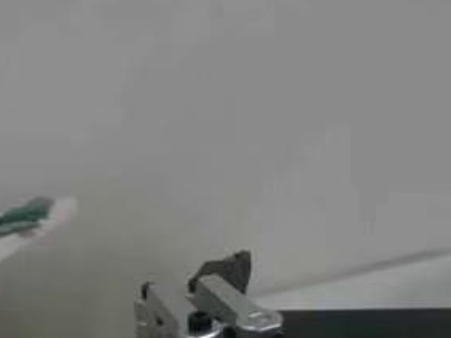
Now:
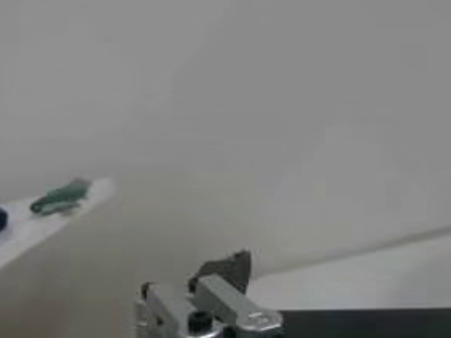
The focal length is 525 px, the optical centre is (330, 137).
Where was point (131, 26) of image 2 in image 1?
[104, 38]
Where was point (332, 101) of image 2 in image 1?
[310, 120]
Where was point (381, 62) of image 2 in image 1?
[361, 82]
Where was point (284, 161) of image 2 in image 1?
[260, 181]
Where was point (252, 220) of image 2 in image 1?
[225, 242]
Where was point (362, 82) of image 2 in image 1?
[342, 101]
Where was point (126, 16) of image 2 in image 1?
[100, 28]
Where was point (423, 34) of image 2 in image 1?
[403, 54]
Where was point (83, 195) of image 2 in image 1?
[45, 214]
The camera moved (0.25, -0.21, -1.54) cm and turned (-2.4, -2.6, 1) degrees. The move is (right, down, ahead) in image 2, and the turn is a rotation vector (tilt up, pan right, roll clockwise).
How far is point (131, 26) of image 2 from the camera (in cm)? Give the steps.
Match in image 1: (104, 38)
Lens distortion: small
With the camera's turn undone = (104, 38) rotated by (2.4, 2.6, -1) degrees = (128, 21)
Shift in y = 21 − 26 = -5 px, too small to triangulate
Depth by eye ≈ 67.1 cm
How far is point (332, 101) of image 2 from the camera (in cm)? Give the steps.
Match in image 1: (310, 120)
Lens distortion: small
With the camera's turn undone = (310, 120) rotated by (2.4, 2.6, -1) degrees = (333, 98)
Shift in y = 98 − 101 = -3 px, too small to triangulate
Depth by eye ≈ 68.8 cm
